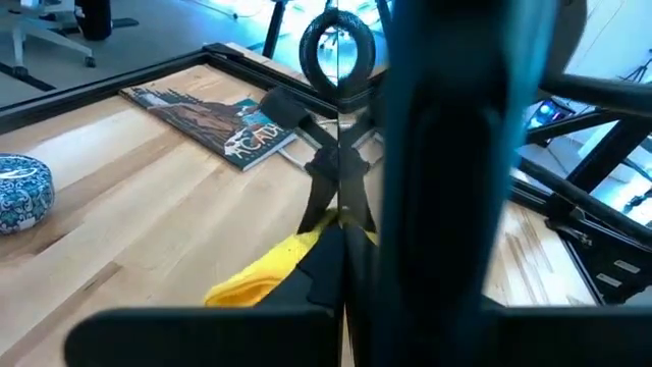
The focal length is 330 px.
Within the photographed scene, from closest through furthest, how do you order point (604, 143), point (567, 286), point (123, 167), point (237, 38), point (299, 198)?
point (123, 167)
point (299, 198)
point (567, 286)
point (604, 143)
point (237, 38)

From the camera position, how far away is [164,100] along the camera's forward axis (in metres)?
0.468

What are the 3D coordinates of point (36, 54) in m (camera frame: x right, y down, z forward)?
(-1.745, -0.791, 1.953)

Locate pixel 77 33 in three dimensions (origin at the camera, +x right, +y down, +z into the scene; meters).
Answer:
(-1.774, -1.090, 2.314)

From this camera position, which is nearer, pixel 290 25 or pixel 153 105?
pixel 153 105

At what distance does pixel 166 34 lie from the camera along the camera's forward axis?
2.925 meters

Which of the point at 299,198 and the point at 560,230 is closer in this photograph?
the point at 299,198

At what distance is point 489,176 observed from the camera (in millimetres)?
44

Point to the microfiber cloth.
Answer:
(267, 275)

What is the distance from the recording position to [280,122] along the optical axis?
0.244 m

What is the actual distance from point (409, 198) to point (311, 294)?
0.029m

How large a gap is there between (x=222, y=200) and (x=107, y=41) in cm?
278.9

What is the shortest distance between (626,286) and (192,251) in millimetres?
803

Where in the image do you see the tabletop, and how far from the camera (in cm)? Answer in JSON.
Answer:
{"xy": [123, 205], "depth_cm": 31.2}

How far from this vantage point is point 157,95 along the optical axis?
470mm

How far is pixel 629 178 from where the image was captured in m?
3.171

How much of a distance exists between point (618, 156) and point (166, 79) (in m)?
0.742

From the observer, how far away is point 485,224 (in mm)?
46

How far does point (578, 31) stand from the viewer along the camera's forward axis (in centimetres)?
15.6
